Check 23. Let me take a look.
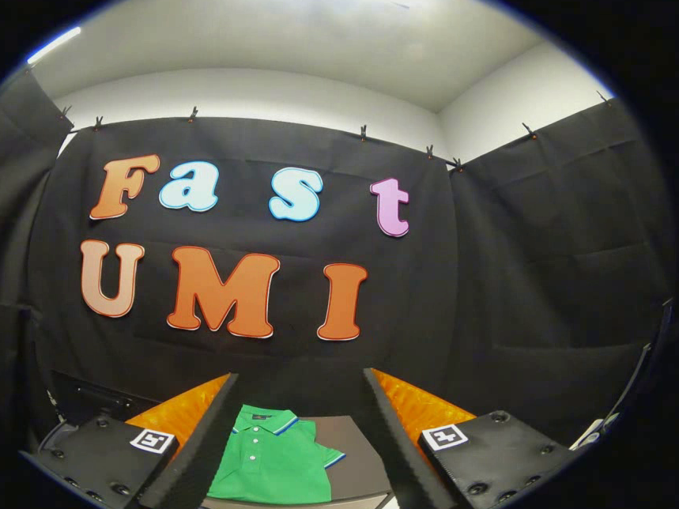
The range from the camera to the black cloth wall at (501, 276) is 976 millimeters.
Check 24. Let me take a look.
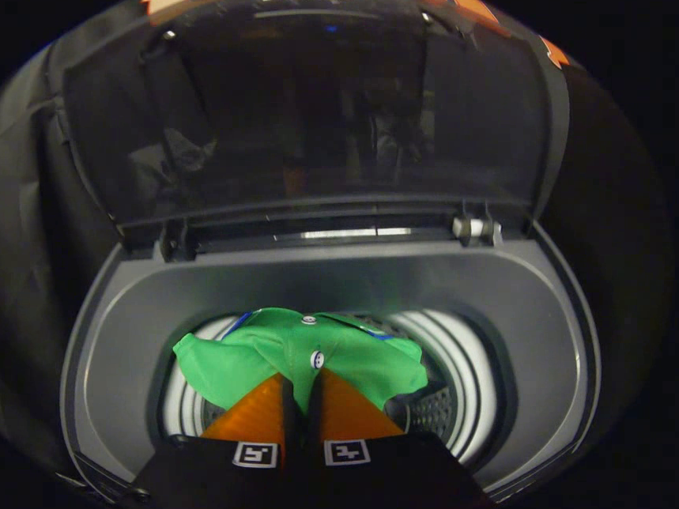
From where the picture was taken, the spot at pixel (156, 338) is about 138 millimeters away.
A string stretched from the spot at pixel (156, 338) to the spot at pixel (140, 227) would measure 95 millimeters.
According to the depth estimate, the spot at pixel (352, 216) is 158 millimeters from the camera.
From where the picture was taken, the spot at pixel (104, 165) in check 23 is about 715 millimeters away.
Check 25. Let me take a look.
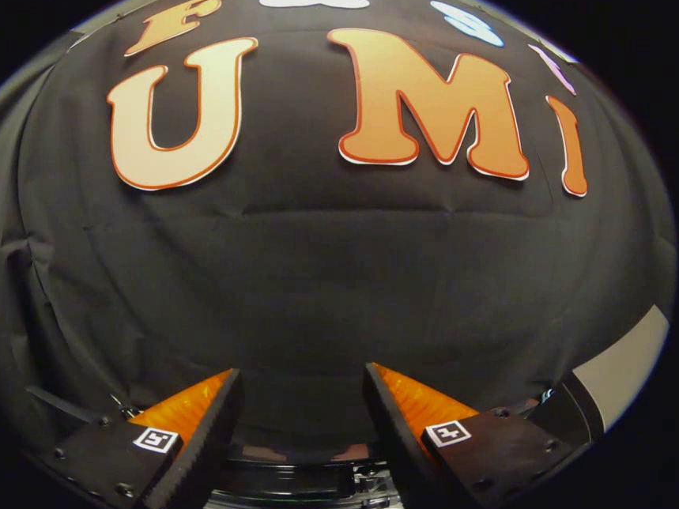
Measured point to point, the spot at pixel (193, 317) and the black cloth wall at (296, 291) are 203 millimeters apart.
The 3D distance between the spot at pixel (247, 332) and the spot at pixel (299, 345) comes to 97 millimeters.
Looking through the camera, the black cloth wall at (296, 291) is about 387 millimeters away.
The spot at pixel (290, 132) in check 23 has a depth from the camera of 1096 millimeters.
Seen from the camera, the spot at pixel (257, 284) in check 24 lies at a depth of 155 millimeters.
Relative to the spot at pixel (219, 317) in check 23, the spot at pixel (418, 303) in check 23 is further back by 281 millimeters.
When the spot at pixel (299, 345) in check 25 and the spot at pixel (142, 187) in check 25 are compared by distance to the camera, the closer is the spot at pixel (142, 187) in check 25.
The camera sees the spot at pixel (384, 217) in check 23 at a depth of 1120 millimeters.
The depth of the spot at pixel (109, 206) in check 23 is 703 millimeters.
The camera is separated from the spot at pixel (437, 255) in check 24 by 150 millimeters.
